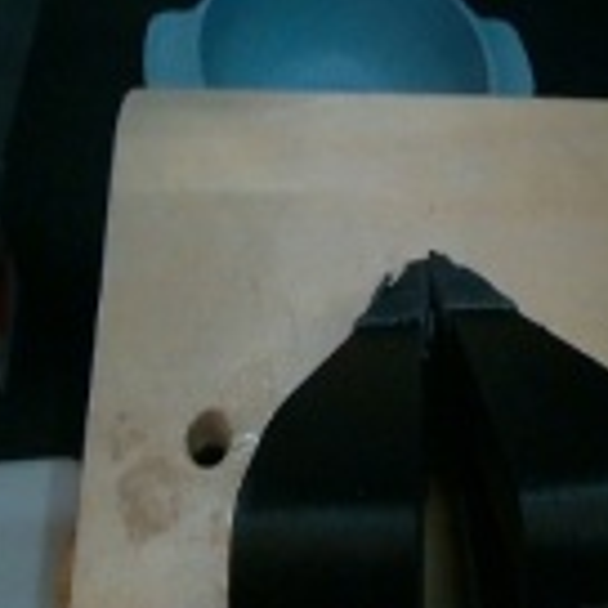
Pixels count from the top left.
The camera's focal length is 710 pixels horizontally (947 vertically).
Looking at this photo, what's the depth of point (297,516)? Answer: 76 mm
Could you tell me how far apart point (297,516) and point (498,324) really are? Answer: 44 mm
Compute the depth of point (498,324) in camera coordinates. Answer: 105 mm
